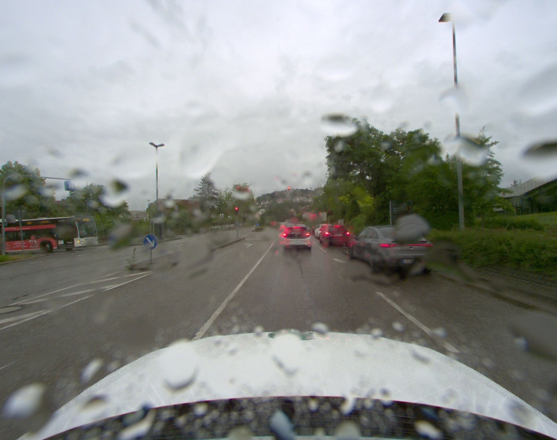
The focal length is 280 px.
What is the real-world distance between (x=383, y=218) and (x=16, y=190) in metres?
45.4

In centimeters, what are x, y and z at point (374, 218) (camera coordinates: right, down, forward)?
(813, -6, 2329)

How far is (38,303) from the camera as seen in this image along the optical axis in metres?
5.94

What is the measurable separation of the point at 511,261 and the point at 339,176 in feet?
57.0

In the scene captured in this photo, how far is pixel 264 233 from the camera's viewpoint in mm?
40330

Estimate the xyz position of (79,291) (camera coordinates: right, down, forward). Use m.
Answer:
(-4.78, 1.71, 6.89)

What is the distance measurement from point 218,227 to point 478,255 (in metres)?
57.7

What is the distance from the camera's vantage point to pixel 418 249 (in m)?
7.97

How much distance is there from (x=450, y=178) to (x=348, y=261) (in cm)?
767

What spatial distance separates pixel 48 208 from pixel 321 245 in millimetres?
40934

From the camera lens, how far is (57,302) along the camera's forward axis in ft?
19.7

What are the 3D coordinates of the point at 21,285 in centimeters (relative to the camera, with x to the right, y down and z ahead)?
(-717, 182, 808)

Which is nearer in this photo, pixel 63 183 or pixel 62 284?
pixel 62 284

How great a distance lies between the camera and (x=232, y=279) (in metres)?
8.02

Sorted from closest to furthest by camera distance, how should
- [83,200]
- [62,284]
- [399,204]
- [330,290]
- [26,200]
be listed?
[330,290]
[62,284]
[399,204]
[26,200]
[83,200]

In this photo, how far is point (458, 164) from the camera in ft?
43.9

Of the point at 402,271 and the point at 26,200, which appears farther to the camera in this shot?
the point at 26,200

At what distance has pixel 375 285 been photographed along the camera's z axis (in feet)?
23.1

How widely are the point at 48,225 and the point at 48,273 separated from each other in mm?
20111

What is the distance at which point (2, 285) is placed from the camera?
823cm

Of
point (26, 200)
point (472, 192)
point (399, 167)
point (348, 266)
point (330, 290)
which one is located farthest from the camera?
point (26, 200)

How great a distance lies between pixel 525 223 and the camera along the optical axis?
25002 mm

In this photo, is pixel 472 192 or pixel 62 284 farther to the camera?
pixel 472 192
